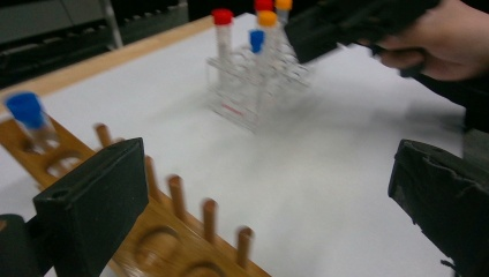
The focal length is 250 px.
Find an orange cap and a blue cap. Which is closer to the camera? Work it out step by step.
Orange cap: at (266, 16), depth ~ 28.4 cm
Blue cap: at (22, 104), depth ~ 14.5 cm
Comparison: 14.5 < 28.4
Closer: blue cap
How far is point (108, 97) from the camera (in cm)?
35.7
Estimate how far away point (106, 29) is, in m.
2.023
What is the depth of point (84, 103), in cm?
34.3
